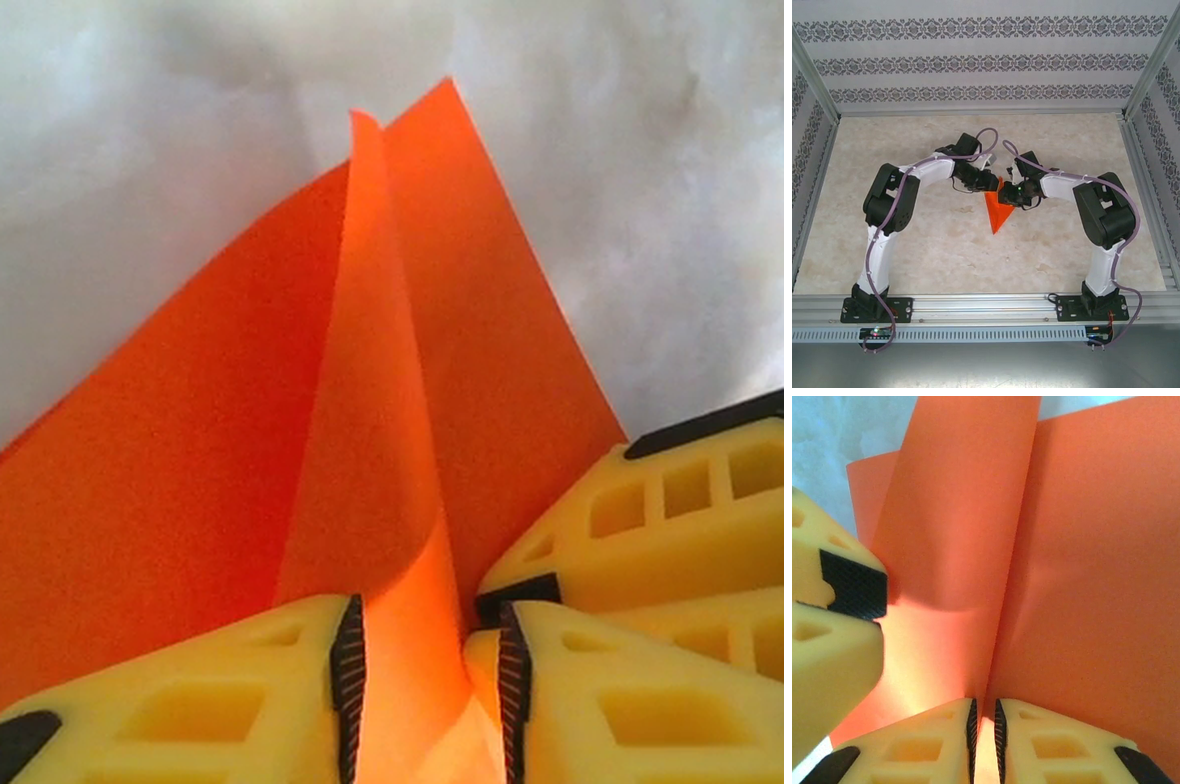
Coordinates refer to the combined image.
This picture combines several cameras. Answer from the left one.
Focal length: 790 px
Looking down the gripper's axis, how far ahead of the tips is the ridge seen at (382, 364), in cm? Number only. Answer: 2.9
